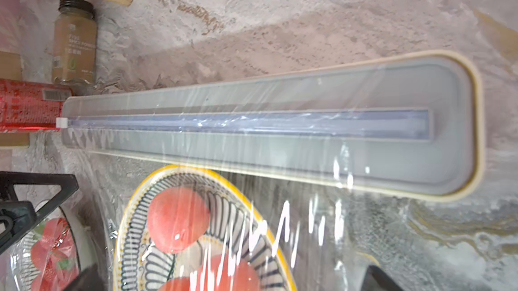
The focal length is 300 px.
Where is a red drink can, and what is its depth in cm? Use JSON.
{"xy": [9, 105], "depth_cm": 37.9}
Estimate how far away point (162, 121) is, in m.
0.22
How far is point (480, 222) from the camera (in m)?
0.15
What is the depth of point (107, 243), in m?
0.38
